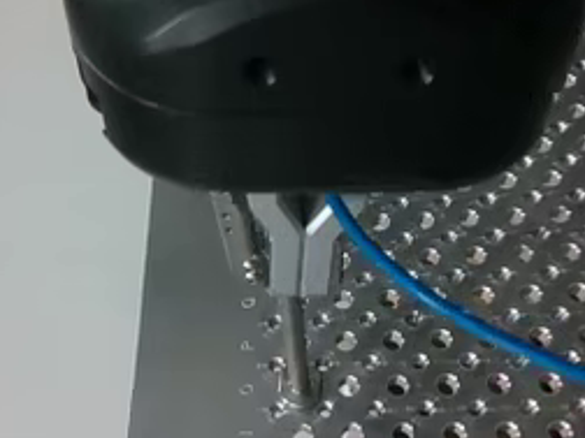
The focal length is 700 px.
> How much is the distance from point (242, 355) to the thin post at (295, 355)? [inches]
2.3 inches
> Which object lies further away from the lens, point (546, 149) or the thin post at (295, 355)?
point (546, 149)
> depth from camera for point (119, 327)
[inches]
12.4 inches
